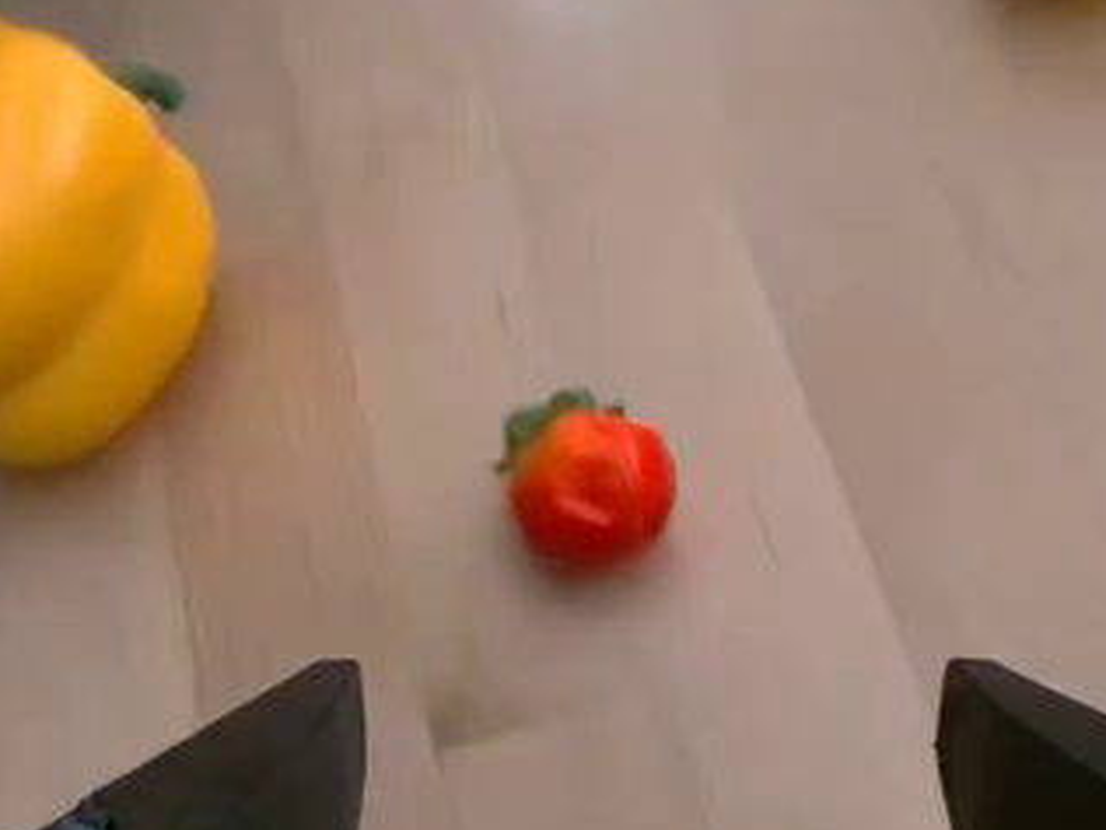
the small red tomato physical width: 0.031 metres
